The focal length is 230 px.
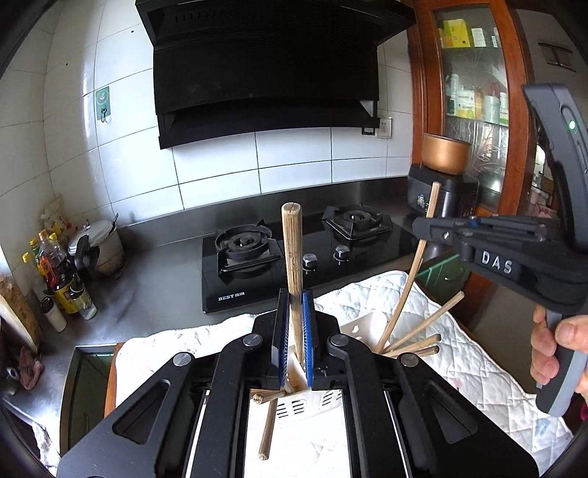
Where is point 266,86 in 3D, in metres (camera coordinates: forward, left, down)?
(0.661, 0.106, -0.530)

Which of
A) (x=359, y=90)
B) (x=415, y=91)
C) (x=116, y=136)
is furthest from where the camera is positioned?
(x=415, y=91)

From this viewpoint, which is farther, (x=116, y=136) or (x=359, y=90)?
(x=359, y=90)

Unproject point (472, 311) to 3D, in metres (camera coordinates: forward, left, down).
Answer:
(0.906, -0.948, 0.395)

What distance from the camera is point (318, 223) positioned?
91.7cm

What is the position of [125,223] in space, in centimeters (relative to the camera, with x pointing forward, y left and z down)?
(76.1, 72.6, -6.3)

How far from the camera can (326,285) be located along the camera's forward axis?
58.9cm

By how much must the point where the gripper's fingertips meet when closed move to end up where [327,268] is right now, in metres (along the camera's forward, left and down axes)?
(0.524, -0.090, 0.054)

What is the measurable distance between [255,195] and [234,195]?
89 millimetres

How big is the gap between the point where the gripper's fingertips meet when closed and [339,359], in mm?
64

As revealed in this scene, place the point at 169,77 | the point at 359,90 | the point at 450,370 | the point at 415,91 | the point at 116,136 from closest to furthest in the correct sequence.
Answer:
the point at 450,370 < the point at 169,77 < the point at 116,136 < the point at 359,90 < the point at 415,91

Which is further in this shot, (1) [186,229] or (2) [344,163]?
(2) [344,163]

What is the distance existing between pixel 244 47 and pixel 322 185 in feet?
2.193

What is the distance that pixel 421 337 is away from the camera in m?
0.382

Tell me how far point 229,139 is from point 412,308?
82.2 centimetres

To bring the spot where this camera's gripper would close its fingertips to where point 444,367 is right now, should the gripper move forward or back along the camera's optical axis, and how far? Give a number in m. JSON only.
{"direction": "forward", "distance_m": 0.175}

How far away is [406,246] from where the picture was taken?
2.376 ft

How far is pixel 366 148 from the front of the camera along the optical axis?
99.8 centimetres

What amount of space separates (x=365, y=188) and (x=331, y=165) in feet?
0.706

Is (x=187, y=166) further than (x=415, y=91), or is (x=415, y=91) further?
(x=415, y=91)

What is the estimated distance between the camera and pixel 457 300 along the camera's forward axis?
18.4 centimetres

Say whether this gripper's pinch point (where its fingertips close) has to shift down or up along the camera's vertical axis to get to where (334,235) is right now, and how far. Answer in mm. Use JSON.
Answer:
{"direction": "up", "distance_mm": 43}

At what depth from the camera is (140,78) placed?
0.538 m

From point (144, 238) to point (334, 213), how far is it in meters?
0.787

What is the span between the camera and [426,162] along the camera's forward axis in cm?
79.2

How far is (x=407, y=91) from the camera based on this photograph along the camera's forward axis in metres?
0.918

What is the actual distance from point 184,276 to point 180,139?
1.539 feet
